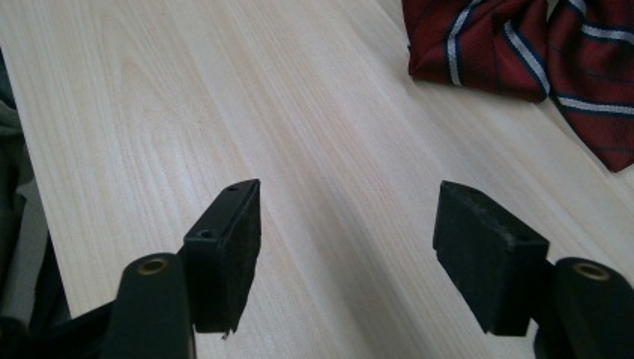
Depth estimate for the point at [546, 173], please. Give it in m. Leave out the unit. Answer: 0.152
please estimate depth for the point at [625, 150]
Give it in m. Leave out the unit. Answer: 0.146
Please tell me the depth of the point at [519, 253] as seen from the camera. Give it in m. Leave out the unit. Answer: 0.067
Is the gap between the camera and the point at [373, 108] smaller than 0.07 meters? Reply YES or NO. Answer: NO.
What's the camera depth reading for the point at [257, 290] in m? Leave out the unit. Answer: 0.150
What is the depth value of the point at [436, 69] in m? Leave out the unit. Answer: 0.159
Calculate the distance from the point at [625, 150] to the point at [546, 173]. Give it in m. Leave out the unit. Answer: 0.033
